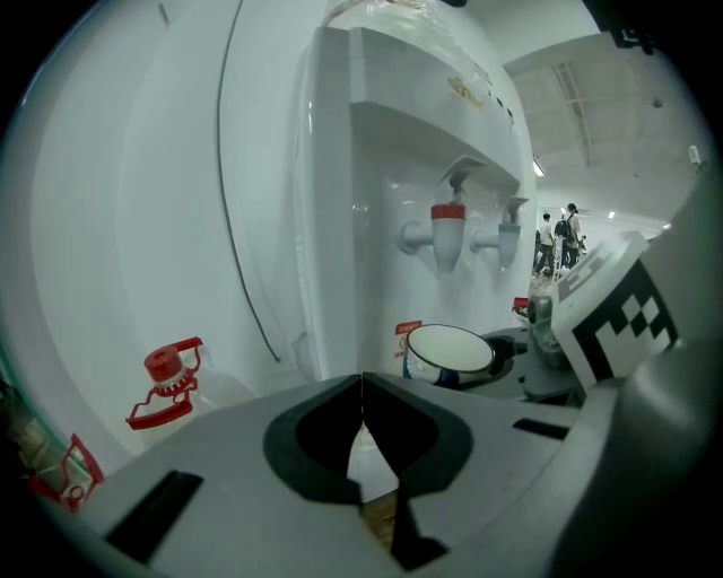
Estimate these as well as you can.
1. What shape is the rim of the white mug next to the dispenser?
The mug's rim is round.
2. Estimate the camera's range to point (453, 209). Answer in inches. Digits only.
3.8
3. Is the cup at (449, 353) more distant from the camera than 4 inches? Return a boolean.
True
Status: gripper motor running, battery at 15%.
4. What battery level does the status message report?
The status message reports a battery level of 15%.
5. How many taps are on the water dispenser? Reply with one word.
Two
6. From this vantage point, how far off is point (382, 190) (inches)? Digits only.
5.0
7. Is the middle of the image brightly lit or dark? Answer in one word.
Bright
